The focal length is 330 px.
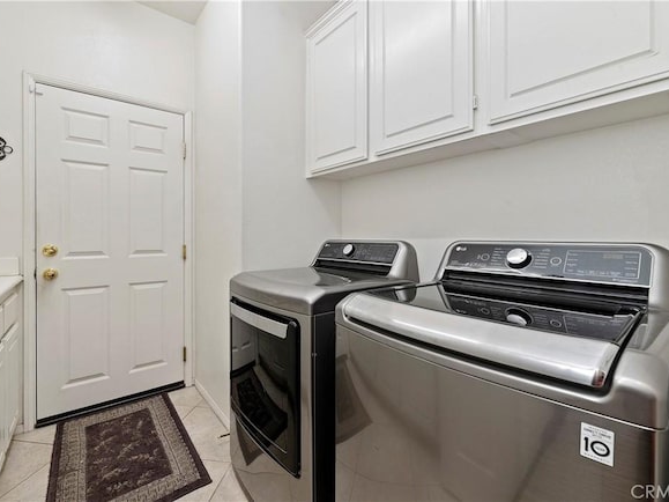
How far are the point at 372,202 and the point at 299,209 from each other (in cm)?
44

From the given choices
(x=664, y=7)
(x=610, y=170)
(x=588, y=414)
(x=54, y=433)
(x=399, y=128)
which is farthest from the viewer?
(x=54, y=433)

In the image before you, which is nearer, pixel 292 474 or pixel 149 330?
pixel 292 474

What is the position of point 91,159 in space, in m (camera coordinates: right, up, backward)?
(-1.56, 0.59, -2.15)

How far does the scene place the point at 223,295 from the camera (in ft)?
6.69

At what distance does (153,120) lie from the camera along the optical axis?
235 cm

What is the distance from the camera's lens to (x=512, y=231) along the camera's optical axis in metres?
1.37

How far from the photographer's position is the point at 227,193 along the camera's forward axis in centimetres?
196

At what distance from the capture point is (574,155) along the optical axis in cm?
121

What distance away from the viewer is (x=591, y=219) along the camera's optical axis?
1172mm

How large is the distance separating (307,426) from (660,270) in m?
1.13

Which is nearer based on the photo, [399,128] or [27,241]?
[399,128]

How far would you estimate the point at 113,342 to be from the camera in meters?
2.24

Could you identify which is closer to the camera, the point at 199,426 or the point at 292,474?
the point at 292,474

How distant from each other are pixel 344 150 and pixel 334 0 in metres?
0.83

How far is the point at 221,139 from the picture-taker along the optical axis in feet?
6.70

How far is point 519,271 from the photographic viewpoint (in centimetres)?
116

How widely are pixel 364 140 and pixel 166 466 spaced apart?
1.86 metres

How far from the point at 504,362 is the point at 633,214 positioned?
0.87 m

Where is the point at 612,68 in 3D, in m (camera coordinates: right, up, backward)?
(0.74, 0.49, -0.90)

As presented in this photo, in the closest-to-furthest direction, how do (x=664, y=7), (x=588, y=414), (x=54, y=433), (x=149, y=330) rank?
(x=588, y=414) → (x=664, y=7) → (x=54, y=433) → (x=149, y=330)

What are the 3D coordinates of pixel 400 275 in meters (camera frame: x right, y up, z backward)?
(0.30, -0.11, -1.52)

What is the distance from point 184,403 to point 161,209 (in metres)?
1.34
